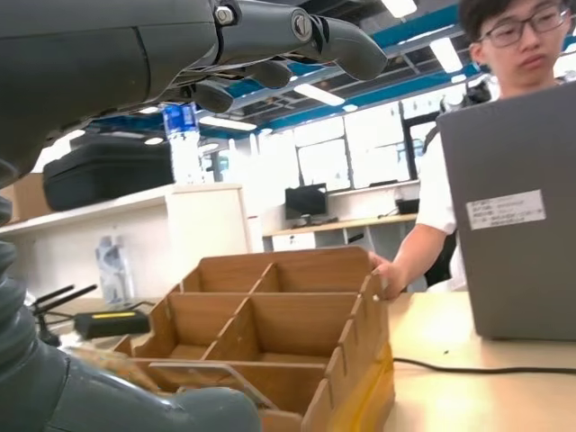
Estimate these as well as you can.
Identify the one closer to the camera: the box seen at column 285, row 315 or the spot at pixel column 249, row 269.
The box seen at column 285, row 315 is the nearer one.

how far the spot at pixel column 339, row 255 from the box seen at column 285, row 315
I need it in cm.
Best guess: 7.2 centimeters.

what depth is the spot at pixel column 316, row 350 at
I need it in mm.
Roughly 321 millimeters from the viewpoint.

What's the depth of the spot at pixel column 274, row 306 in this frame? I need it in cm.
About 32.9 centimeters.

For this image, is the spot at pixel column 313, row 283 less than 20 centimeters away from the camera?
no

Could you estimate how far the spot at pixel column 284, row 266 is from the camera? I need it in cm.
37.6 centimeters.

